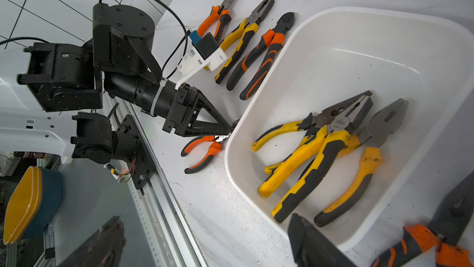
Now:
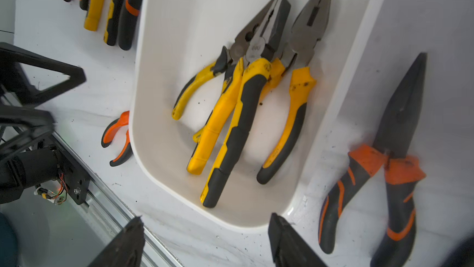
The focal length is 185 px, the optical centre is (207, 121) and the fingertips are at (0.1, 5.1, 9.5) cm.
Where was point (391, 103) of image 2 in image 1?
[447, 198]
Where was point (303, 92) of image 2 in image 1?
[372, 165]
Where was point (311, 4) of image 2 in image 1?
[390, 108]
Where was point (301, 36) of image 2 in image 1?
[378, 126]
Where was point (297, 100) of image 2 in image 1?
[366, 169]
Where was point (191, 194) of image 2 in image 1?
[263, 208]
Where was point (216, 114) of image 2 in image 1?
[295, 156]
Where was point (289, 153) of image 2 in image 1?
[349, 208]
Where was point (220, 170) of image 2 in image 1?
[295, 196]
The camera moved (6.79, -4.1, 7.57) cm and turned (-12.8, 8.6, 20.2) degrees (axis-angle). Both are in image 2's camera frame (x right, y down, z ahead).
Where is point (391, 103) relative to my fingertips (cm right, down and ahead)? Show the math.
Same point in image 1: (447, 198)
Lens distortion: small, but non-square pixels can throw off triangulation
Depth ≈ 13.6 cm
Right of the camera = (x - centre x) × depth / focal length = (391 - 207) × 13.6 / 185 = 13.5 cm
Down from the camera = (y - centre y) × depth / focal length = (103 - 121) × 13.6 / 185 = -1.3 cm
From the fingertips = (right, down, depth) - fingertips = (13.5, -1.3, 13.6) - (0.1, 5.1, 9.5) = (13.4, -6.4, 4.1) cm
Would closing now pinch that exact spot? no
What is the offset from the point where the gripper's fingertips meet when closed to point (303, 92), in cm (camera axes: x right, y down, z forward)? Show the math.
Same point in image 1: (372, 165)
Lens distortion: small
With the camera's turn undone = (372, 165) rotated by (12.8, -8.6, -20.2) degrees = (326, 73)
Disparity in x = 326 - 303 = 23 px
Pixels from centre = 326 - 207 = 119 px
Depth = (focal length × move right - pixels from centre × move ahead) / disparity = (185 × 6.79 - 119 × 7.57) / 23 = (1256.15 - 900.83) / 23 = 355.32 / 23 = 15.4 cm
Right of the camera ≈ 8.1 cm
Down from the camera ≈ -2.3 cm
From the fingertips = (right, down, depth) - fingertips = (8.1, -2.3, 15.4) - (0.1, 5.1, 9.5) = (8.0, -7.4, 5.9) cm
Would closing now pinch that exact spot? no
